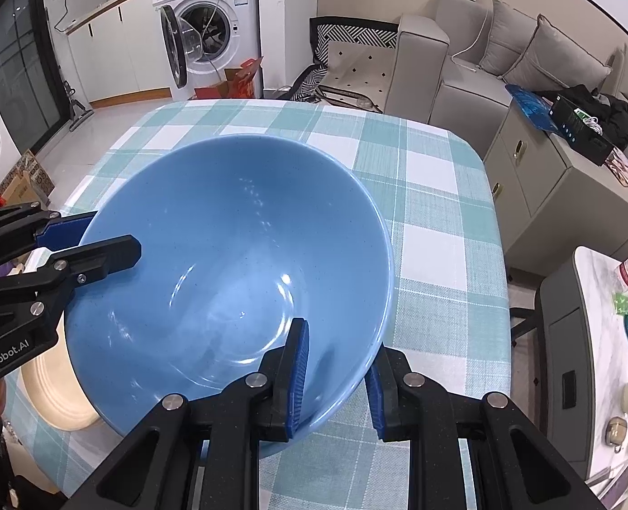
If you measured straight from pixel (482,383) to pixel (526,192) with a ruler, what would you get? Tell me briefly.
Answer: ~56.5 centimetres
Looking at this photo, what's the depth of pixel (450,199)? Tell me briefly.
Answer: About 32.9 centimetres.
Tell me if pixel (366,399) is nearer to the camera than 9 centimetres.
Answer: no
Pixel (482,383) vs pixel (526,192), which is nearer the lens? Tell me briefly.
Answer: Pixel (482,383) is closer.
